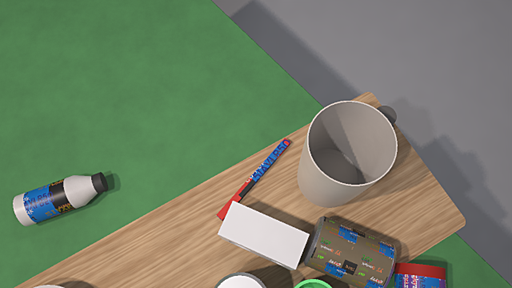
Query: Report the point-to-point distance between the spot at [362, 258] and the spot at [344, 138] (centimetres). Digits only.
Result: 17
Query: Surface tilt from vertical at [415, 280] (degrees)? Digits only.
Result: 61
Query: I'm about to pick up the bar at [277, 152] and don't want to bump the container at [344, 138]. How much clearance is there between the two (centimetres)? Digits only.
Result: 3
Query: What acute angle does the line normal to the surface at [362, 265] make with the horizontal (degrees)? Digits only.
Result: 73
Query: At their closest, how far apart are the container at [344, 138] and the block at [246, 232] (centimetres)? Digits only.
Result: 5
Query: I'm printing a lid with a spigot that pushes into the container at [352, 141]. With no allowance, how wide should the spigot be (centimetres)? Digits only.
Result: 10
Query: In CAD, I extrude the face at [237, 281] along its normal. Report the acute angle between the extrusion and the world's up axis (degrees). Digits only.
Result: 0
